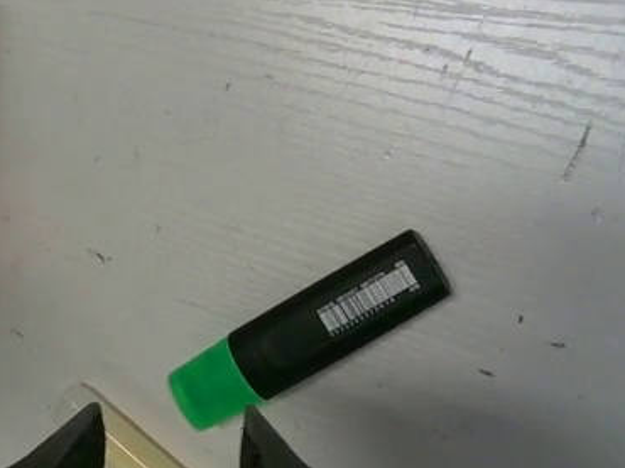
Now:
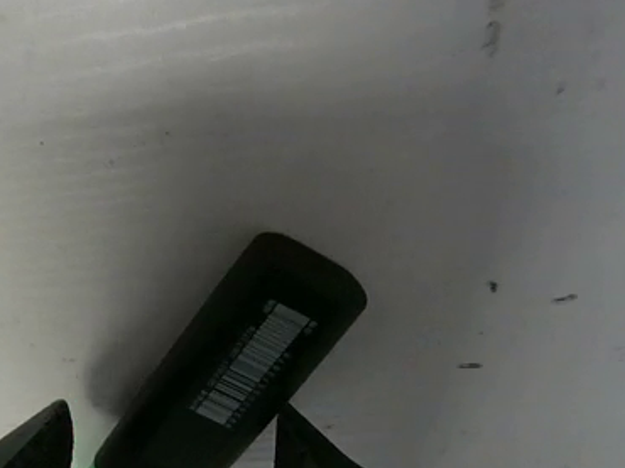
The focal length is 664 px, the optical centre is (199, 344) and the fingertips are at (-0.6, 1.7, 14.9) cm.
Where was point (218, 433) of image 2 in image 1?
[323, 338]
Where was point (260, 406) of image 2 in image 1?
[358, 329]
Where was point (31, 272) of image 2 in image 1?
[269, 202]
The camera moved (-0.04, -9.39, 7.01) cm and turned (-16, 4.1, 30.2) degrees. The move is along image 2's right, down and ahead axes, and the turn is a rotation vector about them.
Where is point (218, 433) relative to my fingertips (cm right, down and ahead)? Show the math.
Same point in image 1: (323, 338)
Lens distortion: small
Corrected for the turn = (323, 338) rotated by (16, -4.1, -30.2) degrees = (211, 104)
Disparity in y = 104 - 433 = -329 px
Pixels from centre = 104 - 344 = -240 px
Depth = (focal length · move down - pixels from centre · move ahead) / disparity = (664 · (-9.39) - (-240) · 7.01) / (-329) = (-6234.96 - (-1682.4)) / (-329) = -4552.56 / (-329) = 13.8 cm
Right of the camera = (x - centre x) · depth / focal length = (218 - 199) · 13.8 / 664 = 0.4 cm
Down from the camera = (y - centre y) · depth / focal length = (433 - 344) · 13.8 / 664 = 1.8 cm
From the fingertips = (right, down, depth) - fingertips = (0.4, 1.8, 13.8) - (-0.6, 1.7, 14.9) = (1.0, 0.1, -1.1) cm
Between the fingers? yes
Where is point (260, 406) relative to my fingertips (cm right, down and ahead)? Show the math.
Same point in image 1: (358, 329)
Lens distortion: small
Corrected for the turn = (358, 329) rotated by (16, -4.1, -30.2) degrees = (239, 76)
Disparity in y = 76 - 406 = -330 px
Pixels from centre = 76 - 344 = -268 px
Depth = (focal length · move down - pixels from centre · move ahead) / disparity = (664 · (-9.39) - (-268) · 7.01) / (-330) = (-6234.96 - (-1878.68)) / (-330) = -4356.28 / (-330) = 13.2 cm
Right of the camera = (x - centre x) · depth / focal length = (260 - 199) · 13.2 / 664 = 1.2 cm
Down from the camera = (y - centre y) · depth / focal length = (406 - 344) · 13.2 / 664 = 1.2 cm
From the fingertips = (right, down, depth) - fingertips = (1.2, 1.2, 13.2) - (-0.6, 1.7, 14.9) = (1.8, -0.5, -1.7) cm
Between the fingers? maybe
